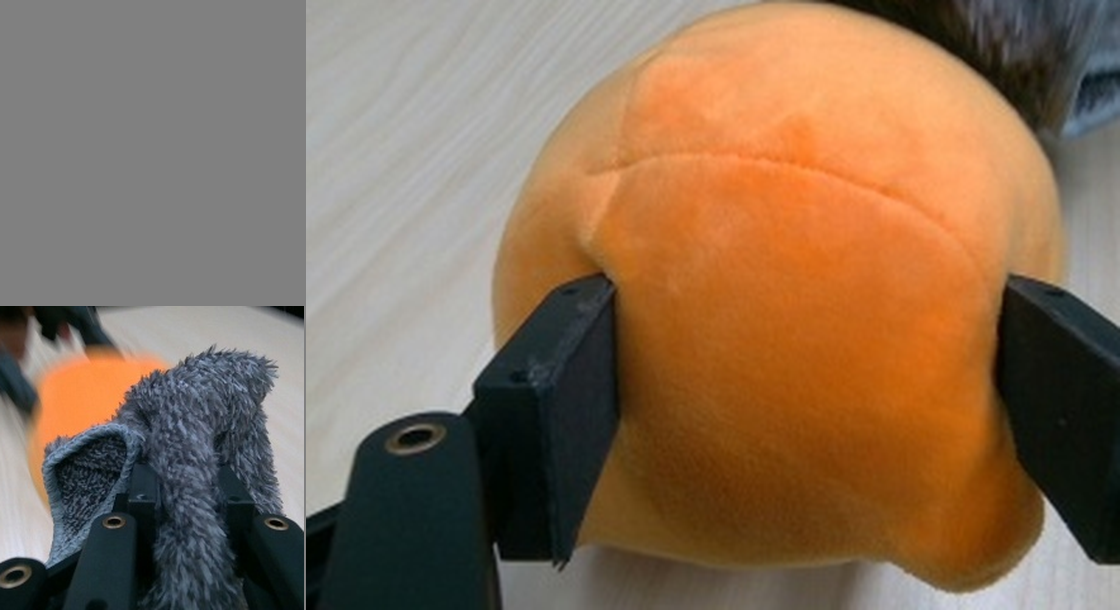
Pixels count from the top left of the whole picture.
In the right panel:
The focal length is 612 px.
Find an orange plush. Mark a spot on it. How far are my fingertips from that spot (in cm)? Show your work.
Where the fingertips would meet: pixel (801, 313), depth ≈ 11.4 cm
Orange plush: pixel (787, 285), depth ≈ 8.1 cm
Forward = object depth - fingertip depth = 8.1 - 11.4 = -3.3 cm
Right of the fingertips ≈ -0.5 cm
Down from the fingertips ≈ -0.6 cm
Straight-line distance = √(forward² + right² + down²) = √((-3.3)² + (-0.5)² + (-0.6)²) = 3.4 cm
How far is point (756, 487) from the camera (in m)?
0.09
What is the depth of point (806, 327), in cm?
8.1
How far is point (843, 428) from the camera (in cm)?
8.2
